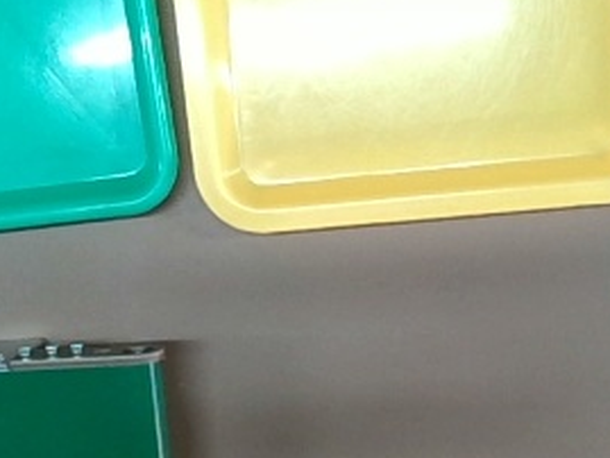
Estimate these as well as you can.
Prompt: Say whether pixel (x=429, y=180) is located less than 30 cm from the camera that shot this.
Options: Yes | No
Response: No

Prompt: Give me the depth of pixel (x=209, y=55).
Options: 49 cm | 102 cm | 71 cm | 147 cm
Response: 49 cm

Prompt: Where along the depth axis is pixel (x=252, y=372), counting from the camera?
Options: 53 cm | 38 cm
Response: 53 cm

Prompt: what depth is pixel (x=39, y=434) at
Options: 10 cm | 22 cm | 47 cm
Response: 47 cm

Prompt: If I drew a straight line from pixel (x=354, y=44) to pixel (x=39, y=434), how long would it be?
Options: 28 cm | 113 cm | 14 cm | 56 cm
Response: 28 cm

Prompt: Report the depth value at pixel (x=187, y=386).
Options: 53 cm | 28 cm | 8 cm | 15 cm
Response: 53 cm

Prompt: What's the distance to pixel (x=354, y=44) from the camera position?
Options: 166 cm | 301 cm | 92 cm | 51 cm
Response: 51 cm

